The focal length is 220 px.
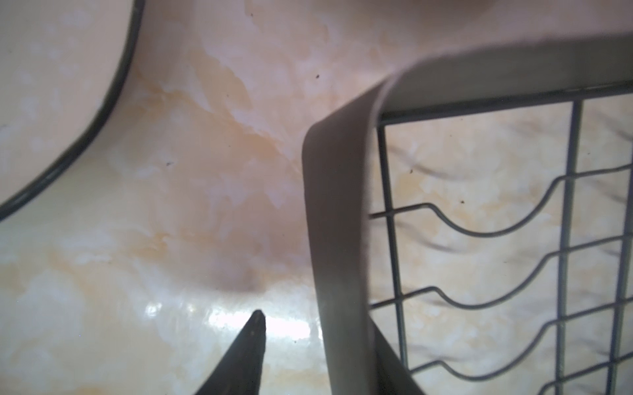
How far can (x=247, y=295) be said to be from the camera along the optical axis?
109mm

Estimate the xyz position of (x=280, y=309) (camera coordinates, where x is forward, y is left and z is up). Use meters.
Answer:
(0.113, 0.014, -0.053)

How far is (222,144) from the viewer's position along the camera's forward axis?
0.317ft

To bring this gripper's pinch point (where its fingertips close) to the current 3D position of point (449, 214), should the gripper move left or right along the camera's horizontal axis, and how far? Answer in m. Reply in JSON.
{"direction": "right", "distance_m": 0.078}

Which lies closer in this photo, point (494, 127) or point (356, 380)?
point (356, 380)

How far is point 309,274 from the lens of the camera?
11.3 centimetres

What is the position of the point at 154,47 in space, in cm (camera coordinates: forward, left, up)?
(8.7, 6.0, 5.5)

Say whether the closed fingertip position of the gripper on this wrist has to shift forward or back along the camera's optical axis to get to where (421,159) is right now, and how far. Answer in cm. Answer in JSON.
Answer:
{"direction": "forward", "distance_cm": 1.9}

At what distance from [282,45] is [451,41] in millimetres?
82

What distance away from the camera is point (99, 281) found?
9.6 centimetres

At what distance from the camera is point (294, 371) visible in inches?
4.71

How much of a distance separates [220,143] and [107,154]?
0.044 metres

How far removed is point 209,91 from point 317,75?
47 millimetres

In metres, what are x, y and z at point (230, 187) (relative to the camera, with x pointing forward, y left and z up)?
(0.100, 0.035, 0.004)

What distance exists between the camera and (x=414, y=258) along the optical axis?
121mm

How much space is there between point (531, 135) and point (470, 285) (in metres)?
0.085

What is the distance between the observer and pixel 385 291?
121mm

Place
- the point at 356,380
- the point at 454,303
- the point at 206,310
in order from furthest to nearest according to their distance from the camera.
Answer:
the point at 454,303, the point at 206,310, the point at 356,380

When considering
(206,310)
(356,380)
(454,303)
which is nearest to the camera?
(356,380)

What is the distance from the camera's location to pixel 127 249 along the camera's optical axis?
0.096m

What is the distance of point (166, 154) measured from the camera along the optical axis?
93 mm

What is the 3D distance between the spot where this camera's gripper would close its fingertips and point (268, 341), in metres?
0.034

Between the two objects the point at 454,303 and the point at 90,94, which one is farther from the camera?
the point at 454,303

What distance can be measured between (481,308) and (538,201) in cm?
6.7

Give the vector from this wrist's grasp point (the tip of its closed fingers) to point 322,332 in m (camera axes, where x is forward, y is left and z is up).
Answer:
(0.024, -0.009, -0.017)

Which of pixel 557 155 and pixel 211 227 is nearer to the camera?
pixel 211 227

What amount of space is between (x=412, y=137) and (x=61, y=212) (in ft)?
0.518
